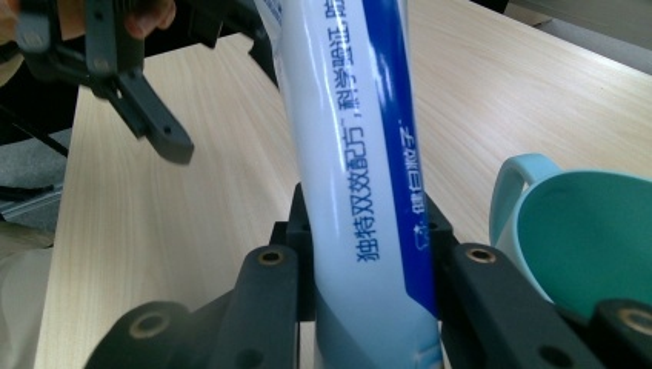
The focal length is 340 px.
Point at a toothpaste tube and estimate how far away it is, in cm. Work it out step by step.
Location: (339, 39)
Edges: (303, 188), (421, 176)
Apparent size = sqrt((421 - 303)^2 + (188 - 176)^2) = 119 px
Real size: about 2.5 cm
Distance = focal length * real size / apparent size = 340 * 2.5 / 119 = 7.1 cm
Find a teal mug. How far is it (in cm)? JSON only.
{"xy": [571, 220], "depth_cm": 16.4}
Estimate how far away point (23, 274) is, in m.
0.332
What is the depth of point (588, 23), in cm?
124.6
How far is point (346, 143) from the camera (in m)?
0.067
